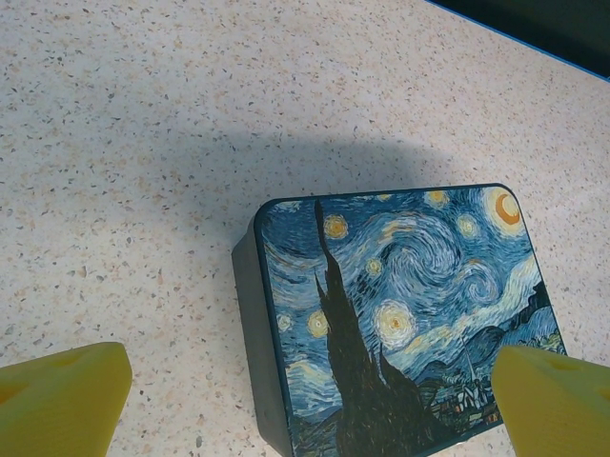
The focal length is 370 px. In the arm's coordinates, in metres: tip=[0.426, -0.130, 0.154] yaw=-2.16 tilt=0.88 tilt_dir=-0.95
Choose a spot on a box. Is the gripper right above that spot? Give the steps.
Box: at (399, 314)
Spot straight below the gripper: (217, 358)
Error right in the image ≈ 0.074 m
Error up in the image ≈ 0.021 m
Image right, in the arm's axes = (cos(yaw), sin(yaw)) = (cos(-2.16), sin(-2.16)) = (-0.556, -0.831)
Image up, in the arm's axes = (-sin(yaw), cos(yaw)) = (0.831, -0.556)
Move = error right × image right + error up × image up = 0.074 × (-0.556, -0.831) + 0.021 × (0.831, -0.556) = (-0.024, -0.073) m
New position = tip + move = (0.426, -0.130) + (-0.024, -0.073) = (0.402, -0.203) m
Distance to move = √((-0.024)² + (-0.073)²) = 0.077 m
Lined up (within 0.02 m)? 0.077 ≥ 0.02, so no
